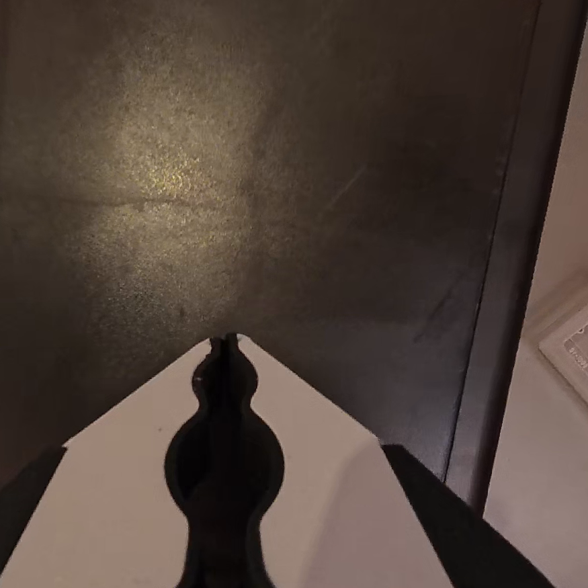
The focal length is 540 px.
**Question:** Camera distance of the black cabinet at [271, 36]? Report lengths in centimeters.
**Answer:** 16.1 cm.

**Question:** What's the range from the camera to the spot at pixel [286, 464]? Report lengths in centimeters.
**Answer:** 9.0 cm.

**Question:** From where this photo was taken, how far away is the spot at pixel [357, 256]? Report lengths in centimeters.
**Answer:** 15.4 cm.

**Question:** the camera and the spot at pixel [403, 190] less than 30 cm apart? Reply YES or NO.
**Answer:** YES.

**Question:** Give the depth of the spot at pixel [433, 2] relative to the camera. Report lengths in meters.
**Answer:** 0.161 m.

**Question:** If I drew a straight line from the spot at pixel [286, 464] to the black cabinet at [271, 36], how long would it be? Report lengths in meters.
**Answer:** 0.119 m.

